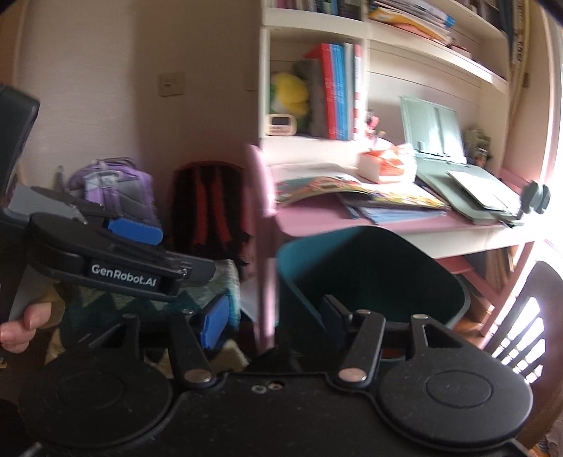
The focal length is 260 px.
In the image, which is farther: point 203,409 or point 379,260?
point 379,260

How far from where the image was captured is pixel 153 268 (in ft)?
0.407

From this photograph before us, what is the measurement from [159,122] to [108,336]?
89.8 cm

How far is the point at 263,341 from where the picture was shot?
0.637 meters

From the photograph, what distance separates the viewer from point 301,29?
1.744 ft

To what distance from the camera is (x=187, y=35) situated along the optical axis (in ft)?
2.116

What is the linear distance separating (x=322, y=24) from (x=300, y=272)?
644 millimetres

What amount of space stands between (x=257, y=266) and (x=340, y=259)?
7.19 inches

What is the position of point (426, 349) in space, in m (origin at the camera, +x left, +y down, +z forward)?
(-0.045, 0.032, 0.063)

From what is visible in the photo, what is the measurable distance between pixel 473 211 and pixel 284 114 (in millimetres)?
560

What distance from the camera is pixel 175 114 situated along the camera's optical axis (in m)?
0.773

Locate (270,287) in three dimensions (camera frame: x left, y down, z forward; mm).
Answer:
(9, 99, 541)

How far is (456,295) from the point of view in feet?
0.958

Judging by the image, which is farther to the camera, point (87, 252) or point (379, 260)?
point (379, 260)

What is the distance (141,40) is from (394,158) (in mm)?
893

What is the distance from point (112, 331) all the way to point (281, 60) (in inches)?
34.56

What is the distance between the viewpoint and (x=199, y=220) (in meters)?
0.856

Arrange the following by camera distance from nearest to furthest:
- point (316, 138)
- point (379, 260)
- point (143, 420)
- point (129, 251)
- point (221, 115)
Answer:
point (143, 420), point (129, 251), point (379, 260), point (316, 138), point (221, 115)

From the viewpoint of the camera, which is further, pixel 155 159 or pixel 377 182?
pixel 155 159

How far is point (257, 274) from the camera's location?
54.2cm

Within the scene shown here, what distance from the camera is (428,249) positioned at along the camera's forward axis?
0.485 m

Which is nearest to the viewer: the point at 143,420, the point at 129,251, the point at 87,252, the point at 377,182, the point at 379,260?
the point at 143,420

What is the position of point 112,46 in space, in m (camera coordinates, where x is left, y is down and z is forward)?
(0.577, -0.687, 0.599)
